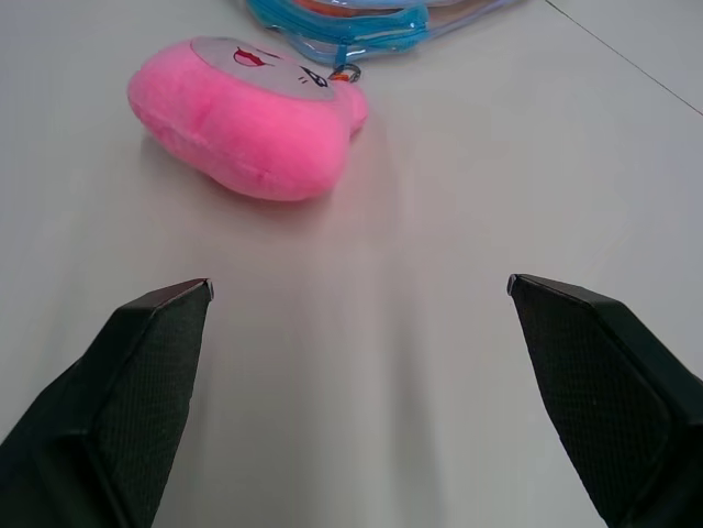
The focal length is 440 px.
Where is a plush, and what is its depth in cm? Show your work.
Position in the image: (235, 109)
Edge pixels: (136, 73), (345, 158)
Size in the image = √((345 − 136)² + (158 − 73)²) = 226 px
Actual size ≈ 9.0 cm
Distance from the camera = focal length × actual size / size in the image = 440 × 9.0 / 226 = 17.5 cm
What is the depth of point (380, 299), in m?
0.19
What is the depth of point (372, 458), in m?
0.15
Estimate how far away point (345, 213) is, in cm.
21.0
